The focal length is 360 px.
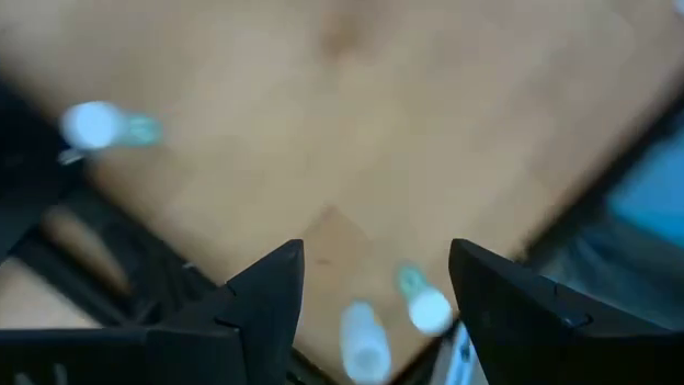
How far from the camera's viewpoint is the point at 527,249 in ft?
0.968

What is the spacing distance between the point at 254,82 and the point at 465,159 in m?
0.173

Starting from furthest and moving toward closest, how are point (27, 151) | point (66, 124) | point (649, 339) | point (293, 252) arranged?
point (66, 124) > point (27, 151) > point (293, 252) > point (649, 339)

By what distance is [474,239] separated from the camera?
0.290 metres

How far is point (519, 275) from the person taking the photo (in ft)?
0.253

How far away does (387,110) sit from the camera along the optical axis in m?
0.273

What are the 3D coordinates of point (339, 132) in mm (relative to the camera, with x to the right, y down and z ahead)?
(-2, -46, 273)

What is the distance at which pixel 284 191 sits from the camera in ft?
0.905

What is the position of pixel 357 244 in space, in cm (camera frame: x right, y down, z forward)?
(1.3, 4.1, 28.5)

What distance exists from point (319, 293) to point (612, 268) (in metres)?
0.251

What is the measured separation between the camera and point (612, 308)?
0.062 m

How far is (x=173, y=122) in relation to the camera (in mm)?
265

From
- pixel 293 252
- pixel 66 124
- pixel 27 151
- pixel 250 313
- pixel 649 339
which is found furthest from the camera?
pixel 66 124

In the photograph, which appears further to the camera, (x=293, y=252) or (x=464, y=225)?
(x=464, y=225)

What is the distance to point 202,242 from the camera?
27.7 centimetres

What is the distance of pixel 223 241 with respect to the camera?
0.278 m

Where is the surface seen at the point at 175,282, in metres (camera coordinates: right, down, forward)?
(-0.118, 0.064, 0.251)

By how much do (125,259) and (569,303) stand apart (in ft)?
0.845

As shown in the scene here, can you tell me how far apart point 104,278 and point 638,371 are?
32.0 cm

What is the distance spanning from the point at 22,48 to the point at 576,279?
46.8 cm

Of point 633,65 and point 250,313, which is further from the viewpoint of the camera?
point 633,65

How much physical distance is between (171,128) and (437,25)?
8.47 inches
